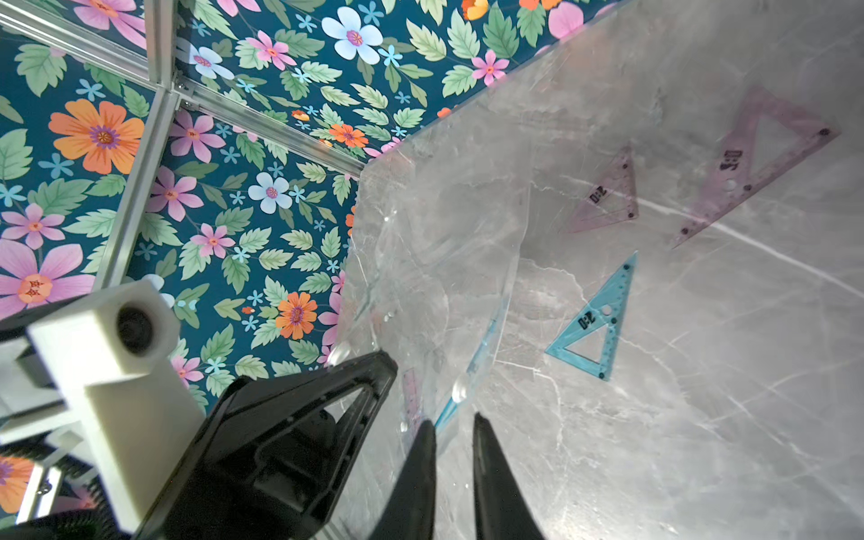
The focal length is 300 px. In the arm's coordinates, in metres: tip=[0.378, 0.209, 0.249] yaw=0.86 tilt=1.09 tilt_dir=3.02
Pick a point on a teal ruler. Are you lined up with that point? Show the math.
Teal ruler: pixel (486, 337)
Spot straight below the gripper: (663, 407)
Offset right in the picture ≈ -0.178 m
Offset up in the picture ≈ 0.070 m
Picture right, in the arm's axes = (cos(yaw), sin(yaw)) = (cos(0.86), sin(0.86)) = (0.652, 0.758)
Picture up, in the arm's axes = (-sin(yaw), cos(yaw)) = (-0.758, 0.652)
Move = offset right × picture right + offset up × picture up = -0.178 × (0.652, 0.758) + 0.070 × (-0.758, 0.652) = (-0.169, -0.089) m
Target = tip + move = (0.378, 0.209) + (-0.169, -0.089) = (0.209, 0.120) m
Distance to move = √((-0.169)² + (-0.089)²) = 0.191 m
Lined up (within 0.02 m)? 0.191 ≥ 0.02, so no
